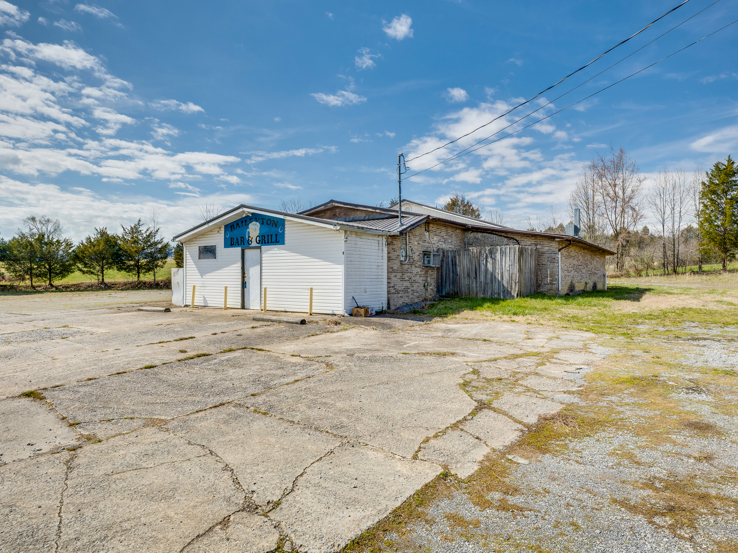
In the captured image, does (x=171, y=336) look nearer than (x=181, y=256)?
Yes

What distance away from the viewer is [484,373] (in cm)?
529

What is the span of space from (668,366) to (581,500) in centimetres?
450

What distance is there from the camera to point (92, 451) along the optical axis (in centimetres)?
315

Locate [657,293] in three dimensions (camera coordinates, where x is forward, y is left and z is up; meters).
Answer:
(17.76, -14.51, -0.87)

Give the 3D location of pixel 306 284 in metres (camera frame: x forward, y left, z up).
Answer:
(12.80, 2.14, -0.27)

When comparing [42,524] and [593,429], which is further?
[593,429]

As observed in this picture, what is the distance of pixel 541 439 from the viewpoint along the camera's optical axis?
3.17 metres

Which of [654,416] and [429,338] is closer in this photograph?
[654,416]

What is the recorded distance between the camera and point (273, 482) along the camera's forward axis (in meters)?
2.58

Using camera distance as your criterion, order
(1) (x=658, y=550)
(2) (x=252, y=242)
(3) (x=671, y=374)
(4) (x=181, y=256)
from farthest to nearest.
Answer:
(4) (x=181, y=256) > (2) (x=252, y=242) > (3) (x=671, y=374) > (1) (x=658, y=550)

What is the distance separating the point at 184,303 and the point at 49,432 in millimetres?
13722

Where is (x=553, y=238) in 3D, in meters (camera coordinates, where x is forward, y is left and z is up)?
(15.76, -8.15, 1.67)

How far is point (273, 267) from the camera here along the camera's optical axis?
44.7 ft

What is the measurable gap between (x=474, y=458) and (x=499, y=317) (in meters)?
8.78

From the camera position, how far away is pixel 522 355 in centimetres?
640

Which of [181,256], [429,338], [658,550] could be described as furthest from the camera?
[181,256]

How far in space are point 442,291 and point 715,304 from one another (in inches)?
396

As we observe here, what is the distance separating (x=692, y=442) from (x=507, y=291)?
482 inches

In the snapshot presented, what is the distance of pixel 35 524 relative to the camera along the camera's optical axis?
7.25 feet

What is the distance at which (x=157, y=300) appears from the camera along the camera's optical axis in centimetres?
2012

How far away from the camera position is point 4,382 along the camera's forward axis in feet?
17.1

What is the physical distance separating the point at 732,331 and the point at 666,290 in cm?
1361
